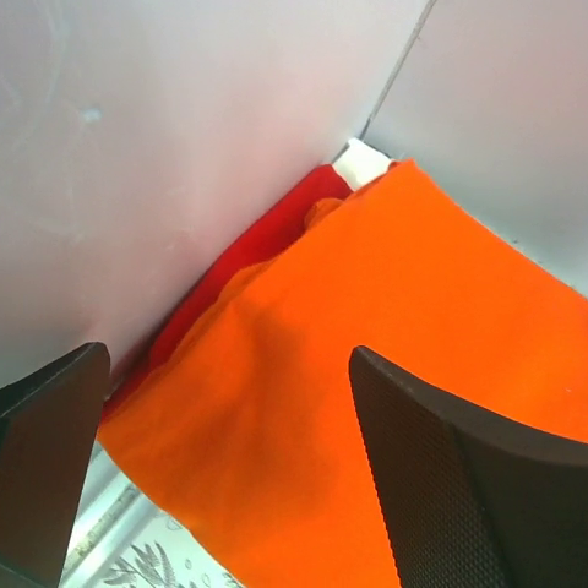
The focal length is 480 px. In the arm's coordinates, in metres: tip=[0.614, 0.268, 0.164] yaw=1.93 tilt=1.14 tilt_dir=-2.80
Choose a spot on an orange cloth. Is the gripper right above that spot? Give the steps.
Orange cloth: at (240, 435)
Spot straight below the gripper: (220, 375)
Error right in the picture ≈ 0.009 m
Error up in the picture ≈ -0.025 m
Picture right, in the arm's axes = (cos(yaw), sin(yaw)) = (cos(1.93), sin(1.93)) = (-0.352, 0.936)
Picture up, in the arm's axes = (-sin(yaw), cos(yaw)) = (-0.936, -0.352)
Move = error right · picture right + error up · picture up = 0.009 · (-0.352, 0.936) + (-0.025) · (-0.936, -0.352) = (0.020, 0.017) m
Goal = tip + move = (0.614, 0.268) + (0.020, 0.017) = (0.634, 0.285) m
Distance to move = √(0.020² + 0.017²) = 0.026 m
Lined up (within 0.02 m)? 0.026 ≥ 0.02, so no
